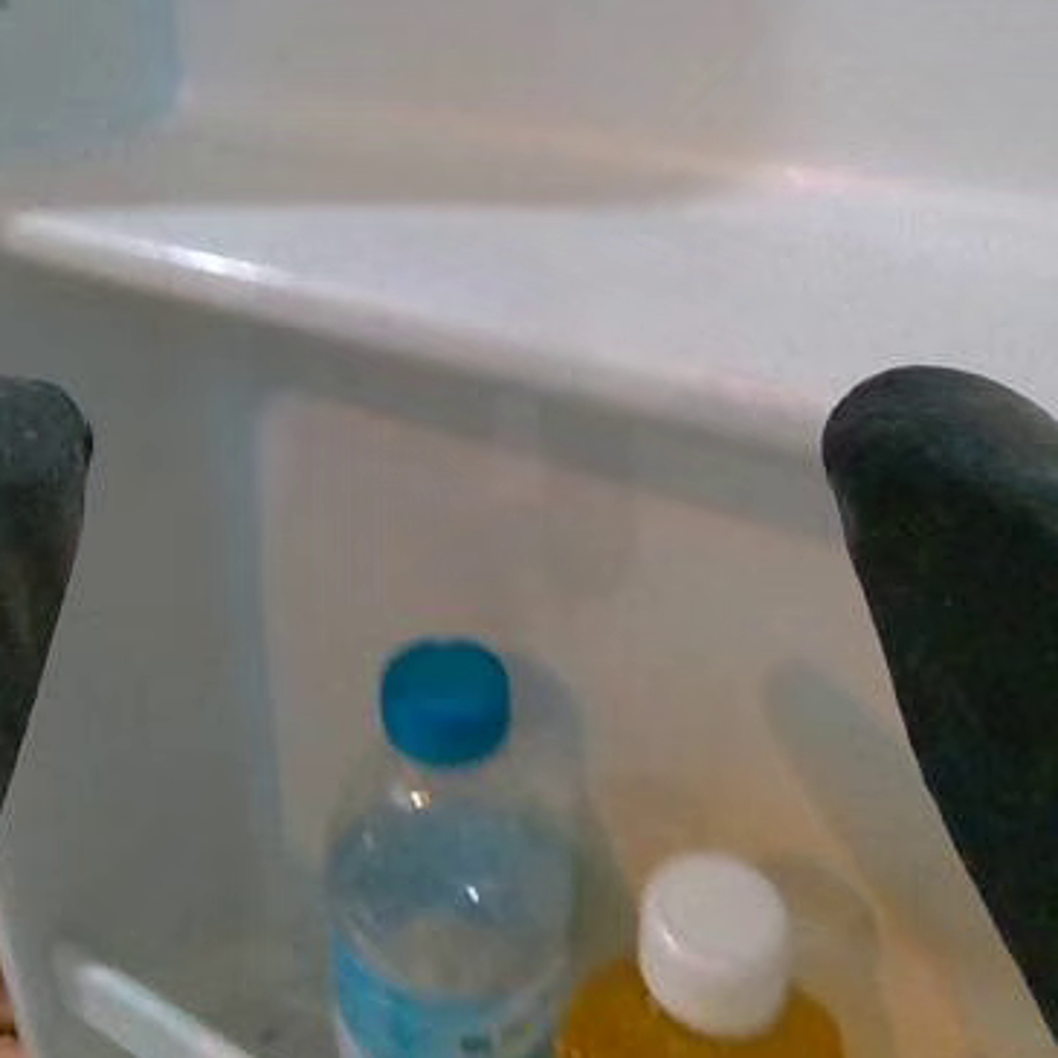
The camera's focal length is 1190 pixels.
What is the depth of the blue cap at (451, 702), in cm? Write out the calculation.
True size ≈ 2.8 cm
Edge pixels: (381, 702), (508, 702)
Size in pixels = 508 - 381 = 127 px
Distance = focal length * true size / size in pixels = 1190 * 2.8 / 127 = 26.2 cm
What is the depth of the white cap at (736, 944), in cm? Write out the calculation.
True size ≈ 2.7 cm
Edge pixels: (639, 944), (789, 944)
Size in pixels = 789 - 639 = 150 px
Distance = focal length * true size / size in pixels = 1190 * 2.7 / 150 = 21.4 cm
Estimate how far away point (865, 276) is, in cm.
16.9
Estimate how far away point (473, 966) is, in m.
0.271
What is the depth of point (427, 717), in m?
0.260
